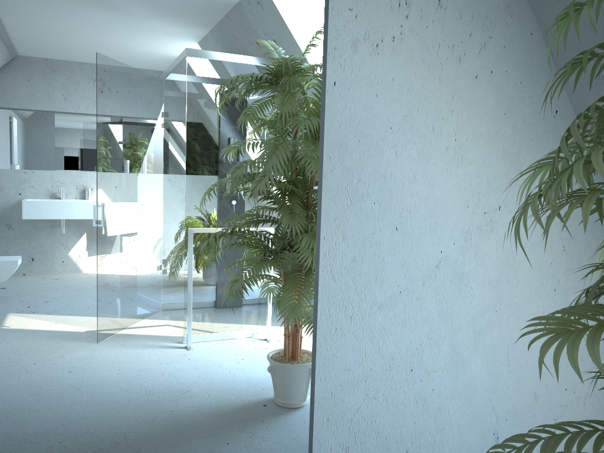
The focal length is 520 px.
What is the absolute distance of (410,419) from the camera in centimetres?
190

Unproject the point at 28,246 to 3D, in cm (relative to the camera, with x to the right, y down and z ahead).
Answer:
(-71, 5, 136)

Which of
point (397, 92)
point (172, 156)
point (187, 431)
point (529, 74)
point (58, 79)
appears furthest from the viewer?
point (529, 74)

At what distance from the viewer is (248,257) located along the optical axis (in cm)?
161

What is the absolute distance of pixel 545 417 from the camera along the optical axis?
2181 mm

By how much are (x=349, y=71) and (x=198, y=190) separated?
0.61 m

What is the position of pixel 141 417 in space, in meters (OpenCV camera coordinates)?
(-0.47, 0.56, 1.53)

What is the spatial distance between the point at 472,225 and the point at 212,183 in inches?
38.4

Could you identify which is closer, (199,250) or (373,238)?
(199,250)

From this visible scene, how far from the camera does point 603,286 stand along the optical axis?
1.12m

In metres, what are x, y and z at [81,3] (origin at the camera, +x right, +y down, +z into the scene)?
(-0.57, -0.58, 1.36)

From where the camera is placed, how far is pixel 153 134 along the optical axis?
1462 mm

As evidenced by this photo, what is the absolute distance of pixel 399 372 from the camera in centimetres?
186

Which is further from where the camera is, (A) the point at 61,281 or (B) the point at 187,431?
(B) the point at 187,431

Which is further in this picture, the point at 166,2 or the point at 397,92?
the point at 397,92

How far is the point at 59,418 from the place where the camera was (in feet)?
4.72

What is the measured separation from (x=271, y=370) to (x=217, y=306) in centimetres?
29

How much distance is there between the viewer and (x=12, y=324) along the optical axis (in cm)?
137

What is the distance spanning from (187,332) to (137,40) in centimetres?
84

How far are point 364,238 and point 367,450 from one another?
75 centimetres

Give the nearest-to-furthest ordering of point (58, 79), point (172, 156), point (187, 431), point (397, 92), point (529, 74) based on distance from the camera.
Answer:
point (58, 79), point (172, 156), point (187, 431), point (397, 92), point (529, 74)

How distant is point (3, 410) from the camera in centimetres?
138

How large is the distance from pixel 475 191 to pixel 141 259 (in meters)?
1.19
